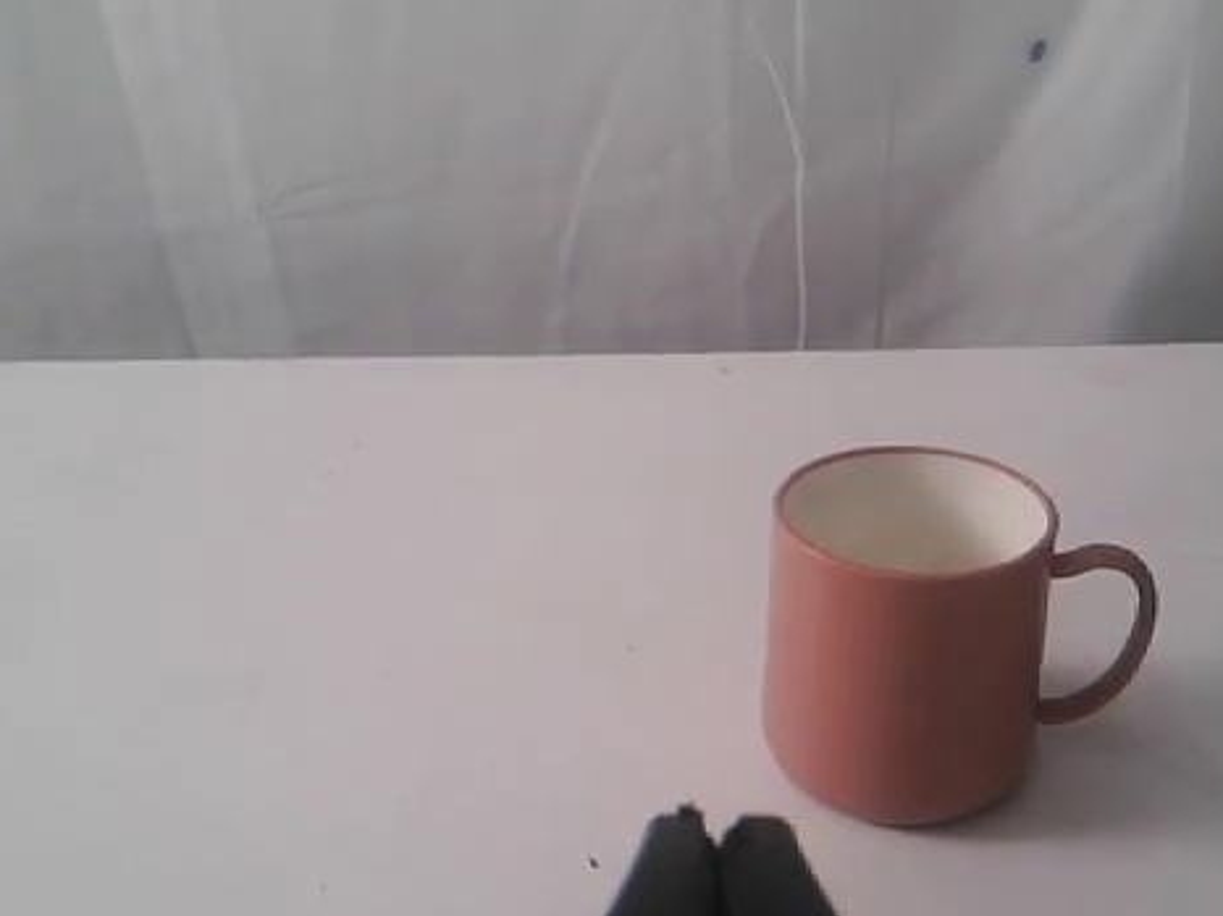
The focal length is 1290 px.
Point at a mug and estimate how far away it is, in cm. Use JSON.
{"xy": [891, 641], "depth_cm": 34.8}
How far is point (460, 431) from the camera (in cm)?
63.6
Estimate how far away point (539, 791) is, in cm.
39.9
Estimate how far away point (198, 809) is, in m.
0.393
